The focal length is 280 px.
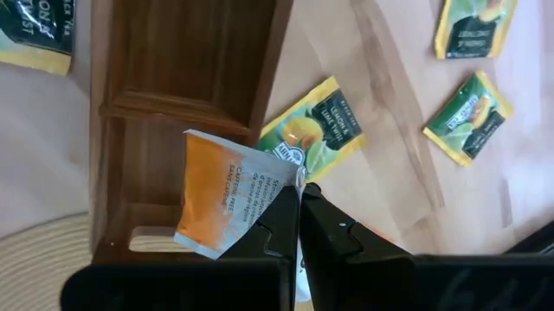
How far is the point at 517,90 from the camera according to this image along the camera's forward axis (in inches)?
9.81

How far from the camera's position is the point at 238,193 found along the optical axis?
11.6 cm

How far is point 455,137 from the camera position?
249mm

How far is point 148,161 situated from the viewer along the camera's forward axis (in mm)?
179

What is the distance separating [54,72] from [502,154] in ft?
1.225

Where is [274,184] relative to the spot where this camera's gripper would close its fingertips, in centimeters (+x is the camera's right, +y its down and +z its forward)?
(-1.1, -0.7, 0.1)

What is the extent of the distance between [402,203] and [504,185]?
5.11 inches

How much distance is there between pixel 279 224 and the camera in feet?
0.242

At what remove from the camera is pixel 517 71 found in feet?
0.787

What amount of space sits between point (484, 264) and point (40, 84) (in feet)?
0.664

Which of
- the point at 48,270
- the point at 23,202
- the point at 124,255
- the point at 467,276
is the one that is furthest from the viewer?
the point at 48,270

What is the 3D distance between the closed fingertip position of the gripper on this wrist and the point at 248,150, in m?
0.029

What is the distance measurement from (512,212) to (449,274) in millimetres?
395

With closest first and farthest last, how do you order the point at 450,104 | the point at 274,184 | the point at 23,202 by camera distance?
1. the point at 274,184
2. the point at 23,202
3. the point at 450,104

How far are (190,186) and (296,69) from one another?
110 mm

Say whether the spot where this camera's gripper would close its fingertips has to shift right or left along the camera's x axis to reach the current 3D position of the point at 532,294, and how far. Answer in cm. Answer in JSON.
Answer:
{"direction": "right", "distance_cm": 2.2}

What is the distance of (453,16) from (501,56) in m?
0.068

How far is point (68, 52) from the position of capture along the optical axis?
0.149 metres

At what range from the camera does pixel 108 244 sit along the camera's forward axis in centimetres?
15.1

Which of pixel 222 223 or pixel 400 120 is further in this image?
pixel 400 120

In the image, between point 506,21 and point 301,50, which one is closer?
point 301,50

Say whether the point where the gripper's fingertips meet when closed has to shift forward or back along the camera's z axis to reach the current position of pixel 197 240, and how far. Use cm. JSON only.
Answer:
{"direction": "forward", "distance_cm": 2.1}

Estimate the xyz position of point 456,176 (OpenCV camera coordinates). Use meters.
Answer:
(0.178, 0.022, 0.276)

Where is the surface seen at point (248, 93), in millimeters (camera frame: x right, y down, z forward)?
(-14, -32, 150)

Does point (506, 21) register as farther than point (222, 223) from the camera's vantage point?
Yes

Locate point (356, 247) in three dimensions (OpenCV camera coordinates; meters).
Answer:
(0.018, 0.021, 0.062)

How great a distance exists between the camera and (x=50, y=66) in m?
0.149
